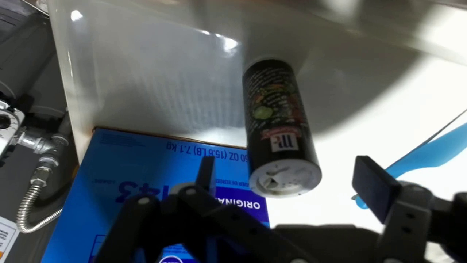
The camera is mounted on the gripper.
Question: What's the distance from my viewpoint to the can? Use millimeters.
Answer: 158 mm

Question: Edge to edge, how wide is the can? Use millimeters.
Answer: 37 mm

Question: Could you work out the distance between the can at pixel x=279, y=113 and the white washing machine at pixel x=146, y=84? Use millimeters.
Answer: 111 mm

